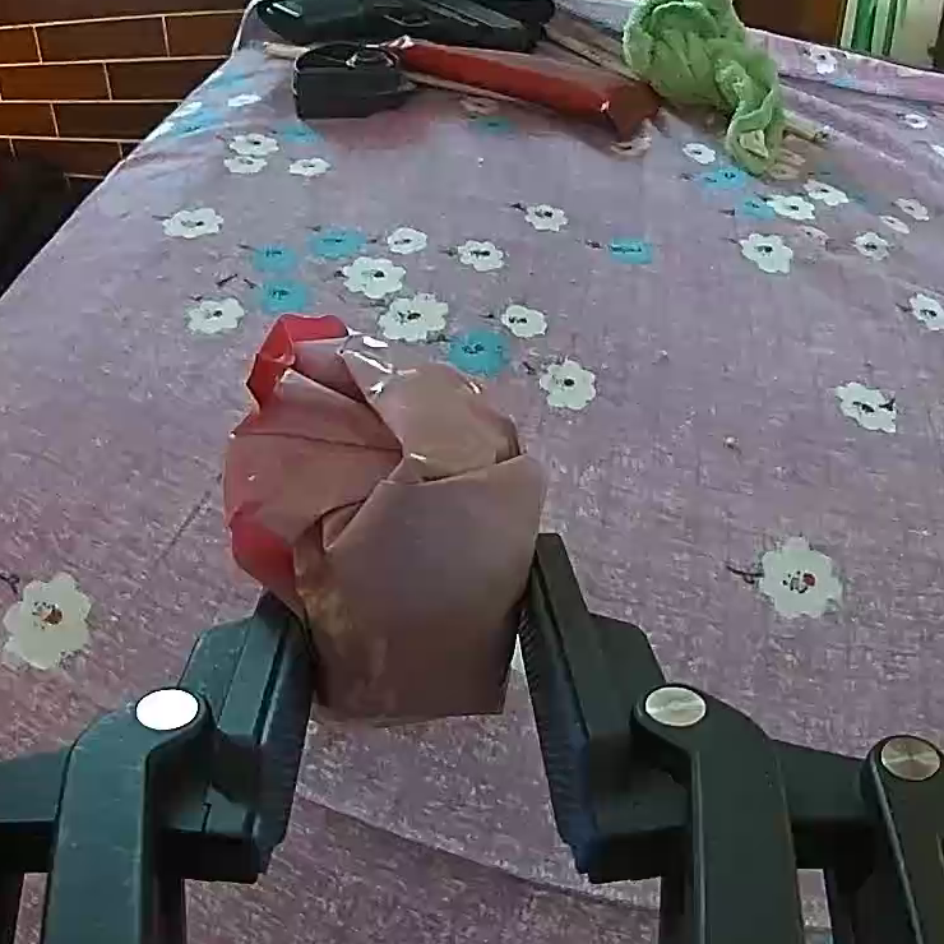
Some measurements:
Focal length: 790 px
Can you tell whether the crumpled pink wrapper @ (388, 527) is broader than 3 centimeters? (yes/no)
yes
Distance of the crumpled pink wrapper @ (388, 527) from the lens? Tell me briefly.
From the lens, the crumpled pink wrapper @ (388, 527) is about 9.1 centimeters away.
